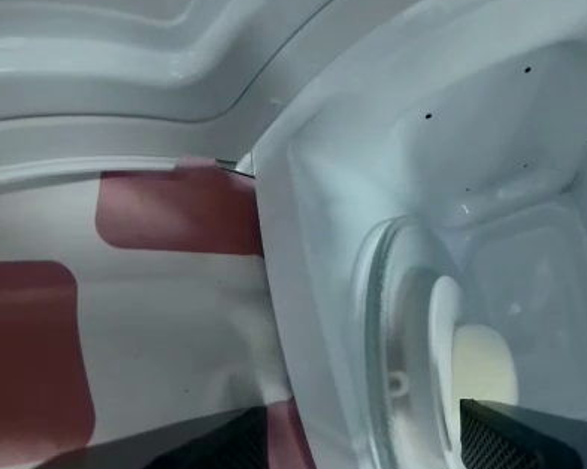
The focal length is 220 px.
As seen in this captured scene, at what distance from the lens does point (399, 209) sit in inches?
6.44

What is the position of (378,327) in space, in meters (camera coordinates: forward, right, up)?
(0.086, 0.036, -0.040)

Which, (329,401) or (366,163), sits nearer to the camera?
(329,401)

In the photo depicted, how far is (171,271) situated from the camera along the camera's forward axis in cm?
9.9

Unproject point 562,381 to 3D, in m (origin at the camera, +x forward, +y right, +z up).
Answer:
(0.097, 0.291, -0.148)

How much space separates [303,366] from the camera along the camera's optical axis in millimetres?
79

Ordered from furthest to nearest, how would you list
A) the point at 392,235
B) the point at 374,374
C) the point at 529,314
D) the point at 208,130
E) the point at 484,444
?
the point at 529,314 → the point at 392,235 → the point at 208,130 → the point at 374,374 → the point at 484,444

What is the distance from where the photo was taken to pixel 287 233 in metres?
0.096

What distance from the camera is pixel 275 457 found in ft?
0.244

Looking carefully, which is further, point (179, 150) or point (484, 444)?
point (179, 150)

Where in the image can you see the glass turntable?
[387,401]

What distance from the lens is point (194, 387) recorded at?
0.260 feet

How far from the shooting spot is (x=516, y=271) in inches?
7.00

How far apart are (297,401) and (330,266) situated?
5.9 cm

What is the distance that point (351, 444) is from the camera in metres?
0.056

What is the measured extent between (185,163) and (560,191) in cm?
33.1

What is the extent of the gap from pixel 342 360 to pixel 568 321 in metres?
0.280

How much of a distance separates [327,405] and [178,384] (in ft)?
0.197
